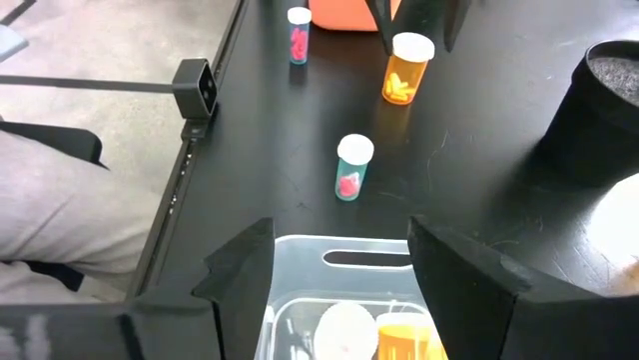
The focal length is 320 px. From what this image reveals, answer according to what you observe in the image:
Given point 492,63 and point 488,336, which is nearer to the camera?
point 488,336

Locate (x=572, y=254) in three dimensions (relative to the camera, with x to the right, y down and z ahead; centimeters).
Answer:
(21.3, 6.2, 26.5)

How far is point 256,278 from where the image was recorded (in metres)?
0.082

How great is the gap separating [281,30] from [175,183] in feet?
0.932

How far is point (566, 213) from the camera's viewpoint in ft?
0.958

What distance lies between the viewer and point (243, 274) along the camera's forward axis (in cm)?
7.2

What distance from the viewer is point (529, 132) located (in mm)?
358

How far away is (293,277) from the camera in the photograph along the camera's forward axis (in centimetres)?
21.1

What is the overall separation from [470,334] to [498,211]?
9.94 inches

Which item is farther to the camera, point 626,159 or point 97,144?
point 97,144

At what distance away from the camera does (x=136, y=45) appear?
1884 millimetres

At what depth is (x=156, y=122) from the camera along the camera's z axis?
151.8 cm

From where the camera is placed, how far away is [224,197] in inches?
11.36

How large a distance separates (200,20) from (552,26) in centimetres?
210.5

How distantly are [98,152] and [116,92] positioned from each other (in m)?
1.144

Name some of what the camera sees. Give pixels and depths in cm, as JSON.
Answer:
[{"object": "white-capped orange bottle", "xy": [408, 68], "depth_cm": 33.6}]

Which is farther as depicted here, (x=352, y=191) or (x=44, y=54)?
(x=44, y=54)

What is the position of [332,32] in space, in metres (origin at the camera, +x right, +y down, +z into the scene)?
(0.024, -0.213, 0.466)
